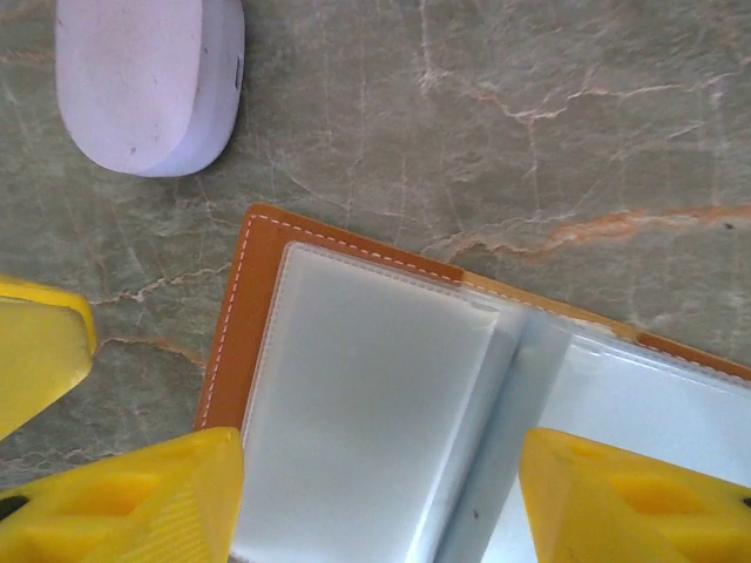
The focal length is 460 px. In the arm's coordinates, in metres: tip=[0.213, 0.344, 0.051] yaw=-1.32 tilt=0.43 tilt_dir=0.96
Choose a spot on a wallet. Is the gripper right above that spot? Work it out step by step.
Wallet: pixel (384, 375)
Going straight down, the gripper lands at: (409, 403)
Gap right in the image ≈ -0.007 m
Gap up in the image ≈ 0.007 m
Image right, in the arm's axes = (cos(yaw), sin(yaw)) = (cos(-1.32), sin(-1.32)) = (0.248, -0.969)
Image up, in the arm's axes = (-sin(yaw), cos(yaw)) = (0.969, 0.248)
Move = gap right · image right + gap up · image up = -0.007 · (0.248, -0.969) + 0.007 · (0.969, 0.248) = (0.005, 0.009) m
New position = tip + move = (0.213, 0.344) + (0.005, 0.009) = (0.218, 0.353) m
Length of the move = √(0.005² + 0.009²) = 0.010 m
Lined up (within 0.02 m)? 0.010 < 0.02, so yes
